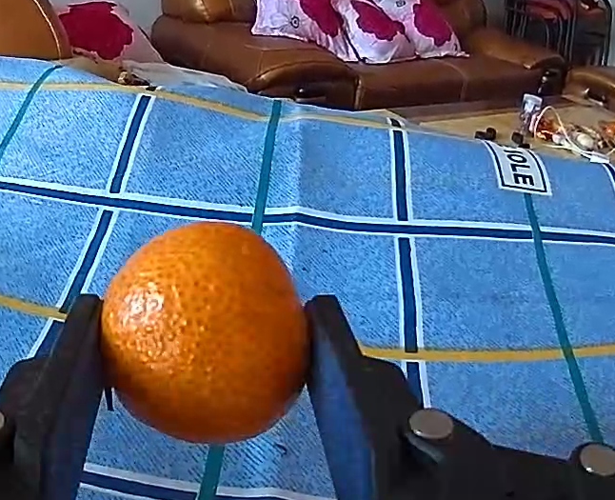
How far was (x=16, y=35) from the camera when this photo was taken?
3.511ft

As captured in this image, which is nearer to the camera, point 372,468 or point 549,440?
point 372,468

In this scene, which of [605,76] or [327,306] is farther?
[605,76]

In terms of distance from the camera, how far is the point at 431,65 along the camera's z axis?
8.386 feet

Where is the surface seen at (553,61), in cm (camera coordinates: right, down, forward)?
(148.0, -102.7, 308.9)

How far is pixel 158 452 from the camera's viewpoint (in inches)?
7.69

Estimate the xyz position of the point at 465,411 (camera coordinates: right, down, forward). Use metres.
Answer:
(0.067, 0.068, 0.232)

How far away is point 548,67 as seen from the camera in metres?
3.063

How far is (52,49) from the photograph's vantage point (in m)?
1.104

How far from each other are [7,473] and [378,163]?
28.8cm

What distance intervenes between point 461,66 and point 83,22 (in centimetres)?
177.8

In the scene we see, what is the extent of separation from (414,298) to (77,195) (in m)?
0.184

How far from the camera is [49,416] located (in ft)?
0.257

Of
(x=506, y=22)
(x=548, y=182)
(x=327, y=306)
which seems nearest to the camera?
(x=327, y=306)

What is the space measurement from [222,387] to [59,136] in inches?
10.53

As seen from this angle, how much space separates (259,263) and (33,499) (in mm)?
59

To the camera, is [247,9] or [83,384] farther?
[247,9]

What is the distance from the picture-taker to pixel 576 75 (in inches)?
116.63

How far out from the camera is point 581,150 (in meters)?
1.571

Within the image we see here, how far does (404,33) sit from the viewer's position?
2585 mm

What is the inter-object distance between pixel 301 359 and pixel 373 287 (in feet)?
0.583

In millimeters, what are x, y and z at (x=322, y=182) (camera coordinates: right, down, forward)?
(8, -37, 319)

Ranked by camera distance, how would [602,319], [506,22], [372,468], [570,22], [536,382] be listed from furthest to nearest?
[506,22], [570,22], [602,319], [536,382], [372,468]
